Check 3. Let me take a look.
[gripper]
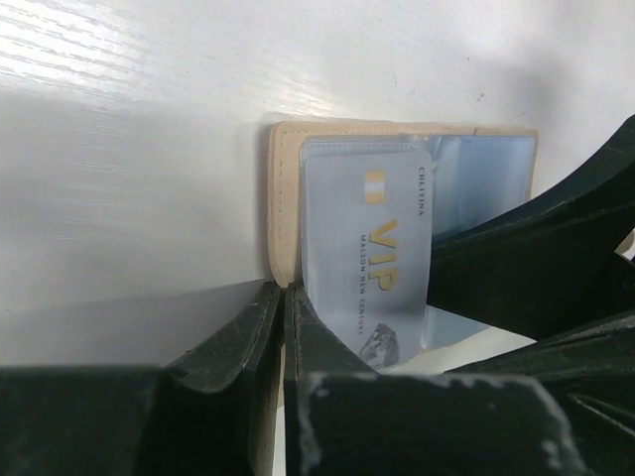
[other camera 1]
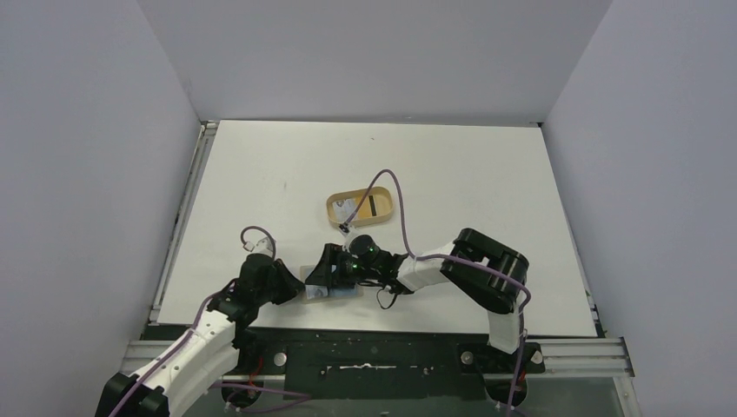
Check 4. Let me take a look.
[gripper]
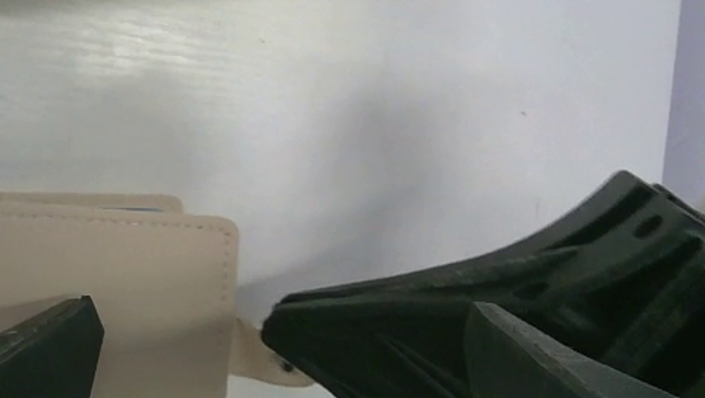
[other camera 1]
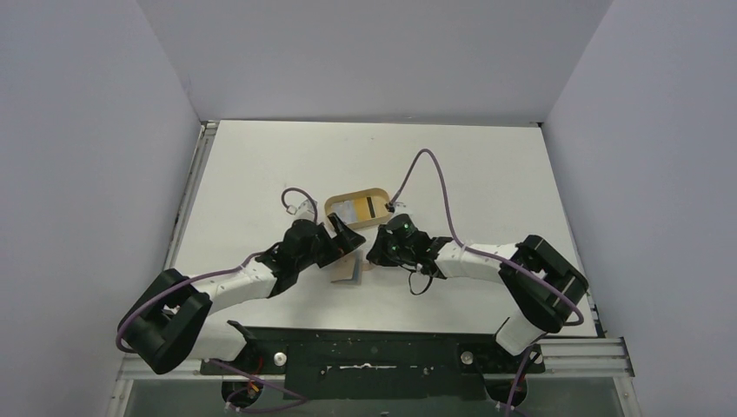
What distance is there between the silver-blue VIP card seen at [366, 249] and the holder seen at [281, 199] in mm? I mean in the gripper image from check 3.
about 37 mm

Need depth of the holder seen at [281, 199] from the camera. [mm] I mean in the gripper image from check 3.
about 140 mm

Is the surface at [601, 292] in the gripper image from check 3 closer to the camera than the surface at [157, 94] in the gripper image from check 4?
yes

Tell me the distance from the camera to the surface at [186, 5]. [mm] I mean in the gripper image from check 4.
about 209 mm

